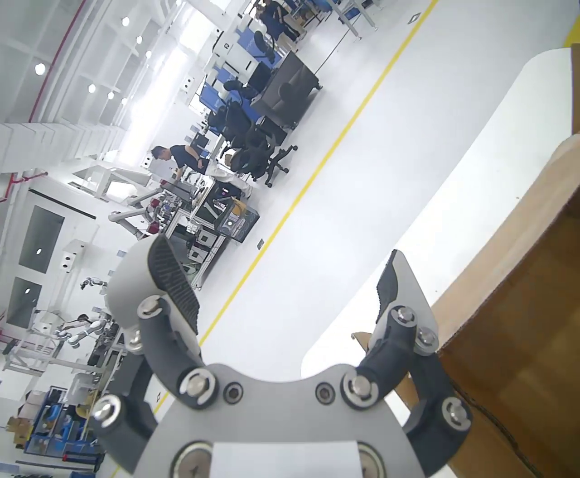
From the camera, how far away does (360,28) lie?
3.04 m

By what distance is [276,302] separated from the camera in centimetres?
186.7

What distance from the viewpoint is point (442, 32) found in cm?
162.9

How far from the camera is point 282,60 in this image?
291.2 cm

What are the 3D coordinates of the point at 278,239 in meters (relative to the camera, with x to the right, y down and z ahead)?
(-0.049, -0.022, 2.299)

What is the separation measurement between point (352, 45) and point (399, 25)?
3.163ft

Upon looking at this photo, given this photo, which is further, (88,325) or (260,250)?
(88,325)

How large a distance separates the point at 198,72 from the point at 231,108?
6.76 metres

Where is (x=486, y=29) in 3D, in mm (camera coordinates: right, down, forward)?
(1418, -1485, 1280)

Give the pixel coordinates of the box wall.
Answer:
(521, 294)

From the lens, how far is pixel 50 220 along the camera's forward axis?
7.39 m

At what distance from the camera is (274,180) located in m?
3.07

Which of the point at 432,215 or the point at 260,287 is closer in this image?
the point at 432,215

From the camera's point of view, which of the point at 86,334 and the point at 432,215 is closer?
the point at 432,215

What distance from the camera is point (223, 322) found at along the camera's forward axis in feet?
8.14

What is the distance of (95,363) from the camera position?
14.497ft

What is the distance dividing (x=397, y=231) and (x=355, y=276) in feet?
1.20

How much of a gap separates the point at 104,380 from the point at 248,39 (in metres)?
6.49
